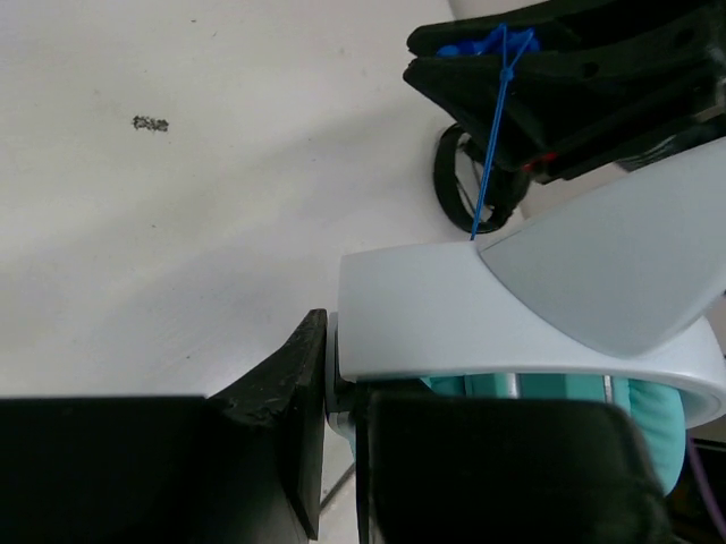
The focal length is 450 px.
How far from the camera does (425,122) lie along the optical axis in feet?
2.067

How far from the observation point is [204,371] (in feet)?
1.236

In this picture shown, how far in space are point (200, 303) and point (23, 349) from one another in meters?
0.126

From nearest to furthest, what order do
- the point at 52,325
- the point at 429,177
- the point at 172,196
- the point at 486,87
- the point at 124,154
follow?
the point at 486,87 → the point at 52,325 → the point at 124,154 → the point at 172,196 → the point at 429,177

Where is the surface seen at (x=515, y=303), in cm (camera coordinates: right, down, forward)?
(3.1, 0.5, 9.0)

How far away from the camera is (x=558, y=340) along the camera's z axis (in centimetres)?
8.7

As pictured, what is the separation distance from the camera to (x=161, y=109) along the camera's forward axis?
371 mm

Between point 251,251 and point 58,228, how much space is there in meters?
0.154

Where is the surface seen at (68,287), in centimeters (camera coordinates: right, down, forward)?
(-20.9, 0.8, 31.3)

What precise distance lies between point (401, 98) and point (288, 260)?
0.966ft

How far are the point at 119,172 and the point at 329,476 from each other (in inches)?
12.97

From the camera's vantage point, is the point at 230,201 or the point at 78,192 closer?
the point at 78,192

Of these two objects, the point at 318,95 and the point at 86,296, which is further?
the point at 318,95

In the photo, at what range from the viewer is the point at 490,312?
0.089 m

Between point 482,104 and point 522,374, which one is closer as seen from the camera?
point 522,374

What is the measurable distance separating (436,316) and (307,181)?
404 millimetres

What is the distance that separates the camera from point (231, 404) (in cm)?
7.6

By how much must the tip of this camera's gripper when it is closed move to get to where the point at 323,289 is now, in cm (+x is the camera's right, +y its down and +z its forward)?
(-3.6, -0.2, 32.6)

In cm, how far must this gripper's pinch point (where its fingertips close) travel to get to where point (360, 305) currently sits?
5.5

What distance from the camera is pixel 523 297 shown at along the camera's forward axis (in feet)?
0.293

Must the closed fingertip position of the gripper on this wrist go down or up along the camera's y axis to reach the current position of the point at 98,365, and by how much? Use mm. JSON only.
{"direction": "down", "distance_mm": 49}

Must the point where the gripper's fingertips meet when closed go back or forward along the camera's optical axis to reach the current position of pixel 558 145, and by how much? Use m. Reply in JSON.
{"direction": "forward", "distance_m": 0.070}

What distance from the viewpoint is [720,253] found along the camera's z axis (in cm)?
7.8

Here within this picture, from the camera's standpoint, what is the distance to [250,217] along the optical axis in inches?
16.55

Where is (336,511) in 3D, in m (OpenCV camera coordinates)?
(-0.027, 0.240, 0.450)

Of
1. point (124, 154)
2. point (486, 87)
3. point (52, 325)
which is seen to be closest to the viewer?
point (486, 87)
